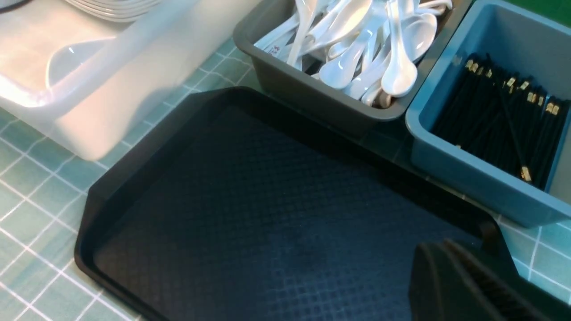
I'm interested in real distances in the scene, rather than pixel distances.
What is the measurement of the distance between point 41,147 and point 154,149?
5.64 inches

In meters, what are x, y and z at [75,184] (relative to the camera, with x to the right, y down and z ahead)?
(-0.251, 0.019, 0.468)

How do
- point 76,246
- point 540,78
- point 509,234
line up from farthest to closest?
point 540,78, point 509,234, point 76,246

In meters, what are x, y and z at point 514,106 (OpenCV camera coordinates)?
(0.313, -0.087, 0.578)

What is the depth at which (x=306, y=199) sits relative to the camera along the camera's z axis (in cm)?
48.4

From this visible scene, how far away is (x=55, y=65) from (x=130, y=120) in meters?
0.142

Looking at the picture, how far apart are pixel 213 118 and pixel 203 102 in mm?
26

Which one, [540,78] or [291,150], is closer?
[291,150]

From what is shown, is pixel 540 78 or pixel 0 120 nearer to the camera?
pixel 0 120

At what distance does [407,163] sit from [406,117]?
9.1 cm

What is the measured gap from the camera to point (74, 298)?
0.403 m

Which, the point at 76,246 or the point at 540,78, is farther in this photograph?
the point at 540,78

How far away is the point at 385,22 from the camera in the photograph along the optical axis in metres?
0.504

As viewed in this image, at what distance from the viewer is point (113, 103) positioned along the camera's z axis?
17.40 inches

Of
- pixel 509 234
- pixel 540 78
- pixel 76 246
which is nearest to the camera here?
pixel 76 246

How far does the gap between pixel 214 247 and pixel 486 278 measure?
38.6 centimetres

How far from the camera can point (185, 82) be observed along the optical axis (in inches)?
22.24

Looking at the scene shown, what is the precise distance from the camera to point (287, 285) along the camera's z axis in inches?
16.79

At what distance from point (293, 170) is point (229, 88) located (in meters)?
0.146

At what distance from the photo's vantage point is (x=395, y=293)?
0.433 metres

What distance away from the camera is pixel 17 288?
0.402 m

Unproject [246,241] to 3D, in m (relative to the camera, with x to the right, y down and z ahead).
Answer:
(-0.052, 0.082, 0.448)

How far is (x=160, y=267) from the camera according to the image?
42.6 cm
